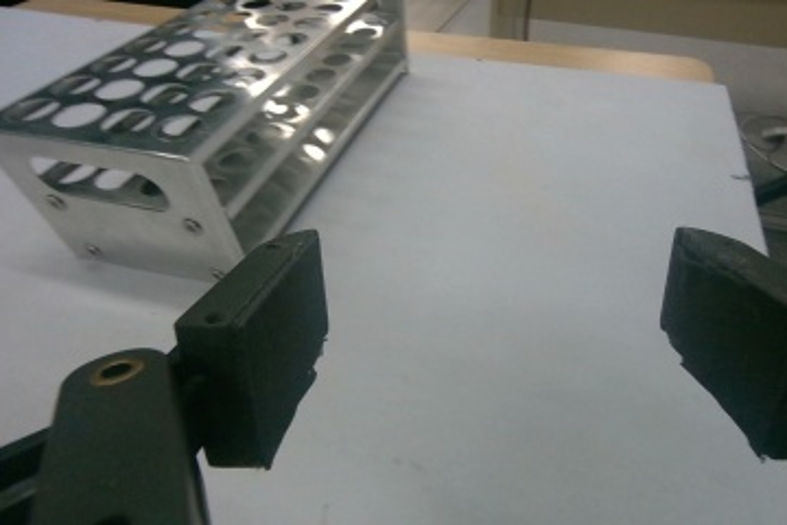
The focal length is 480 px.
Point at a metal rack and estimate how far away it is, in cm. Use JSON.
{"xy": [169, 149], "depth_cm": 18.0}
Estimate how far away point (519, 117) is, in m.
0.339
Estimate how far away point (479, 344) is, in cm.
20.3
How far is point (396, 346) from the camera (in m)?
0.202
